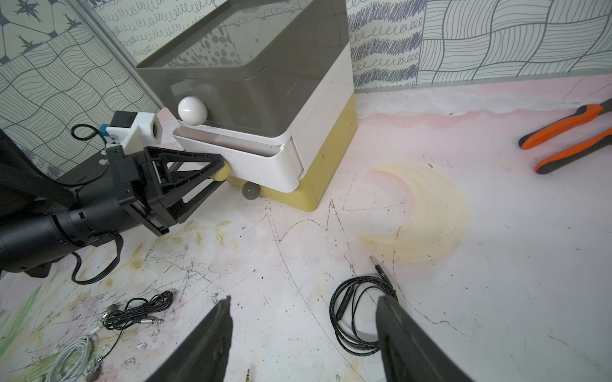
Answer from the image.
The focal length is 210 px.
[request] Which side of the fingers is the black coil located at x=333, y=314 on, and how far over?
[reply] It comes to 3.3 cm to the right.
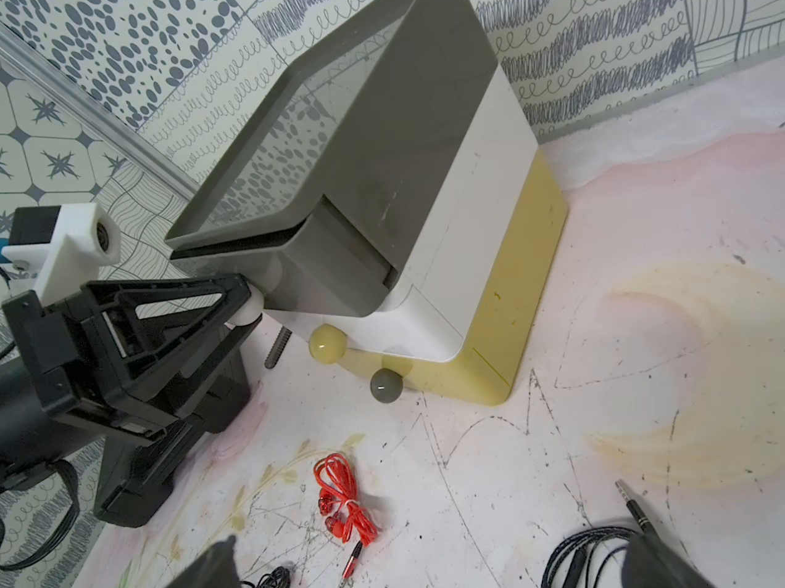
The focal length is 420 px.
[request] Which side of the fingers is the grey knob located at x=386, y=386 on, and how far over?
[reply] It comes to 3.9 cm to the left.
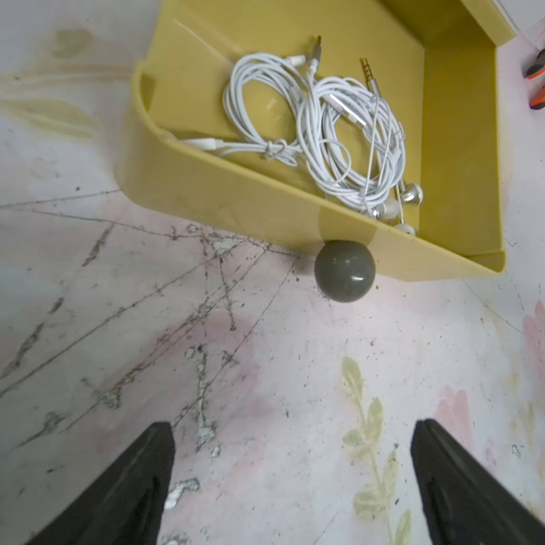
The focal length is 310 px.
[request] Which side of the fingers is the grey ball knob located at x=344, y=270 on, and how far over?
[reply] It comes to 2.3 cm to the right.
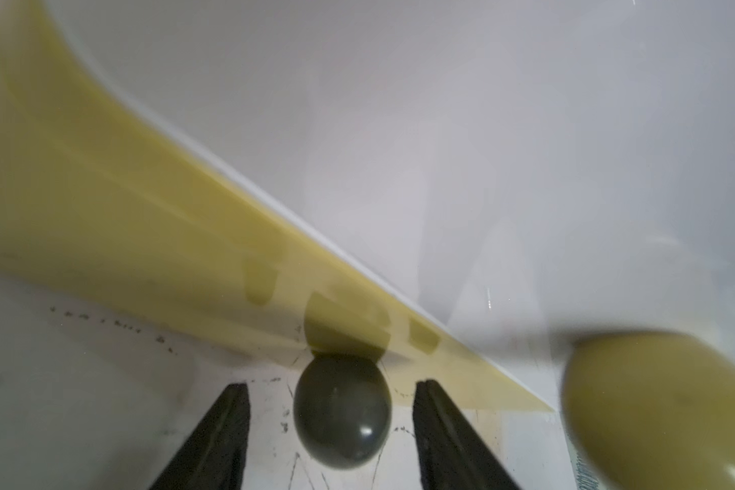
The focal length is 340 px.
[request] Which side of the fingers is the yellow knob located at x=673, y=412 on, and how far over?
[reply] It comes to 4.9 cm to the right.
